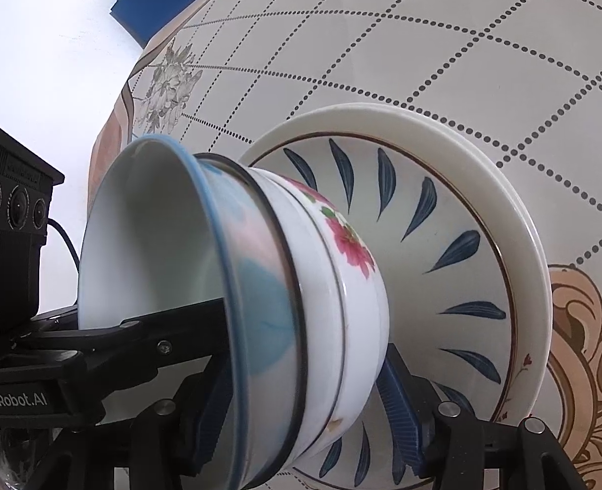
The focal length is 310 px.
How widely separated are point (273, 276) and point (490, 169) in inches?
3.07

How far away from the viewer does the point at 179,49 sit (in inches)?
12.42

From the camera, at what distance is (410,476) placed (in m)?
0.103

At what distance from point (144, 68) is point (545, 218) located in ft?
1.742

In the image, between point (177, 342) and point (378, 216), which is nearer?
point (177, 342)

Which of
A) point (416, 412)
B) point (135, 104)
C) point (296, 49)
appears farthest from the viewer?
point (135, 104)

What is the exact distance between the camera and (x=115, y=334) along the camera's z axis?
0.080 metres

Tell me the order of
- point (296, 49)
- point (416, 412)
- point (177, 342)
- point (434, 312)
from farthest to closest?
point (296, 49) > point (434, 312) > point (177, 342) > point (416, 412)

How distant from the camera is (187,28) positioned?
0.998 ft

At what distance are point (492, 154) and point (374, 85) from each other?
7.7cm

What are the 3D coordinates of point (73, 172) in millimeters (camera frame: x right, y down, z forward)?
(-591, -201, 624)

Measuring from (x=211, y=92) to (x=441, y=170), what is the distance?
0.246m

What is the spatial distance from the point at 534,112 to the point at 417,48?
72 mm

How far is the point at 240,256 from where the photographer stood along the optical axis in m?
0.062

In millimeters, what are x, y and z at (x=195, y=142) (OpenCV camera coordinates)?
(-104, -103, 280)

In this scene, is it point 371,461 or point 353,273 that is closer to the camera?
point 353,273

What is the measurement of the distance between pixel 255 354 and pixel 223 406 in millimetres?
44

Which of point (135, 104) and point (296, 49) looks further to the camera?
point (135, 104)

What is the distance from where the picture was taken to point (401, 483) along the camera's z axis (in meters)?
0.103

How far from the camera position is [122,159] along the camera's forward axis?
0.096 metres

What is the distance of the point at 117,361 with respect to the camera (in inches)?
2.97

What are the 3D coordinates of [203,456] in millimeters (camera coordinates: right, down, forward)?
(-26, 56, 65)

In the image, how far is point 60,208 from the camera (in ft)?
1.971
